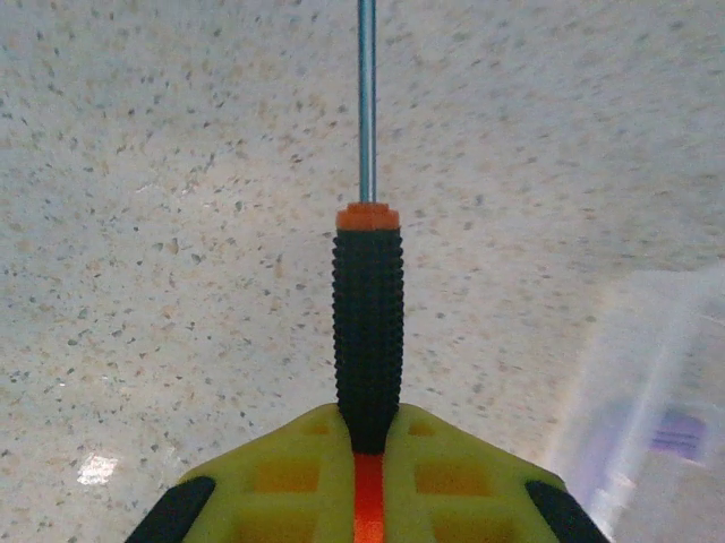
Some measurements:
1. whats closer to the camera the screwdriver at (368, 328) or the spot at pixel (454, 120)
the screwdriver at (368, 328)
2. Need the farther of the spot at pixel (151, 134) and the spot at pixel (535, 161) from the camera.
the spot at pixel (535, 161)
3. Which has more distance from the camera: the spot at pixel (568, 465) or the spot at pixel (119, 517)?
the spot at pixel (568, 465)
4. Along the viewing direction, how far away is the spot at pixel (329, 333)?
18.2 centimeters
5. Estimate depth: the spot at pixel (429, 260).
18.6 centimeters
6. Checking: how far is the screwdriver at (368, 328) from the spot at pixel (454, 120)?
13.1 centimeters
